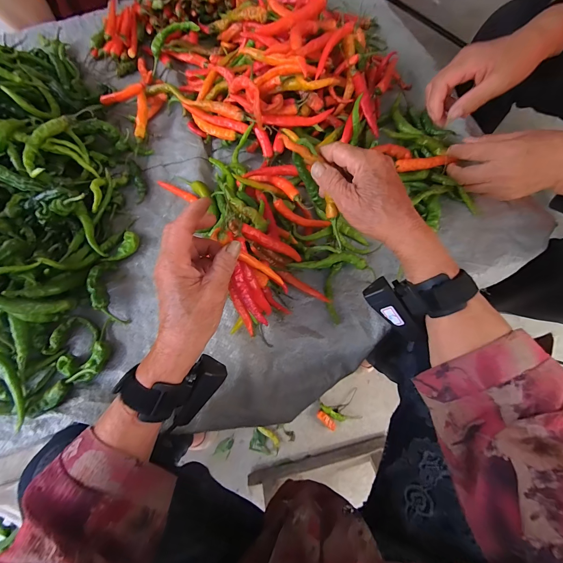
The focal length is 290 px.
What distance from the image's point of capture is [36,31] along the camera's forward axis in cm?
53.9

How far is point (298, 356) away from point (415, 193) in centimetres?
27.9

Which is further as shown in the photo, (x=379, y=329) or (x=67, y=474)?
(x=379, y=329)

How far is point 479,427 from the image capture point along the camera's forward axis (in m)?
0.261

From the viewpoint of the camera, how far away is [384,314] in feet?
1.009

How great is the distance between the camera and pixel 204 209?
0.265 metres

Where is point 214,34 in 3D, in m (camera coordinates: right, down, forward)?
(-0.129, -0.473, 0.522)

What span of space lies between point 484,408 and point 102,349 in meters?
0.398

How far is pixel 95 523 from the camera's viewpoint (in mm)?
232

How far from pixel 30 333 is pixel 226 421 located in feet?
0.839

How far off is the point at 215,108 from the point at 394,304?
0.382m

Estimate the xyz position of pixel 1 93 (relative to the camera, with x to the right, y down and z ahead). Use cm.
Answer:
(-38.4, -25.8, 37.4)

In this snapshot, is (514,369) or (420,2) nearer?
(514,369)

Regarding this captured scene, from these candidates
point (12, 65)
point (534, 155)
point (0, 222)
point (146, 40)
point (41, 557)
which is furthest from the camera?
point (146, 40)

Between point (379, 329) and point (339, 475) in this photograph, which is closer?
point (379, 329)

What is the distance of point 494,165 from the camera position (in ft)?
1.115

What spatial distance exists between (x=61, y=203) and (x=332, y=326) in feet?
1.240

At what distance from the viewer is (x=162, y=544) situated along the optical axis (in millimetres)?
303

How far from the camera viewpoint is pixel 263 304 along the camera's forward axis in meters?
0.340

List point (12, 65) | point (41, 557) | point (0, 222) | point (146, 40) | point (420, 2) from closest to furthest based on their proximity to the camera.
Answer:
point (41, 557), point (0, 222), point (12, 65), point (146, 40), point (420, 2)

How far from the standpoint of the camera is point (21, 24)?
586 mm

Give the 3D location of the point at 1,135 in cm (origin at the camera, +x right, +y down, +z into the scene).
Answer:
(-35.3, -18.5, 34.8)

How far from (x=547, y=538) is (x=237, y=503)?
334 mm
